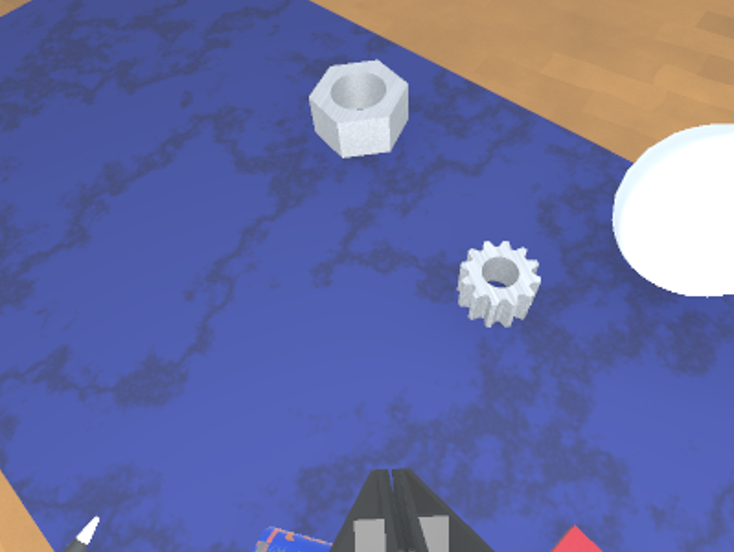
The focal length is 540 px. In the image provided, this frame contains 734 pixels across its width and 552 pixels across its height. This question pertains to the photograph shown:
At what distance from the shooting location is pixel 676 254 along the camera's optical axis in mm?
168

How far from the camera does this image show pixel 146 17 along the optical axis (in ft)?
1.047

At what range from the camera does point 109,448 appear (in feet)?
0.595

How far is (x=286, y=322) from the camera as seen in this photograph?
0.203m

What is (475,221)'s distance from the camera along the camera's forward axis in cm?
22.3

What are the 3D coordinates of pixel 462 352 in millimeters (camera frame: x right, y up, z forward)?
(34, -28, 192)

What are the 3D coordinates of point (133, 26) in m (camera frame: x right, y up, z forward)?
(-0.136, 0.144, 0.315)

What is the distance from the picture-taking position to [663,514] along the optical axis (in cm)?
16.0

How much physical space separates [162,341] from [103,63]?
0.184 meters

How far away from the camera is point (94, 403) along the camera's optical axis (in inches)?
7.49

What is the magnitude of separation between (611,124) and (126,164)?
22.7 cm

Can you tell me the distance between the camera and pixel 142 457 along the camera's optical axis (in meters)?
0.179
